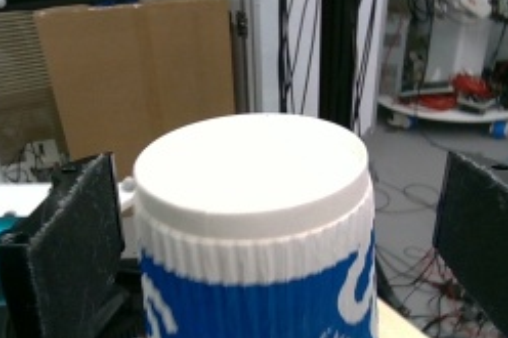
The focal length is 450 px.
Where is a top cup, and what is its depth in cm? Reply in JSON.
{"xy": [261, 298], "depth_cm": 9.3}
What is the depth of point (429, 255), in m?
1.71
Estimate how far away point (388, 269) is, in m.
1.69
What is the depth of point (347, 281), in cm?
9.9
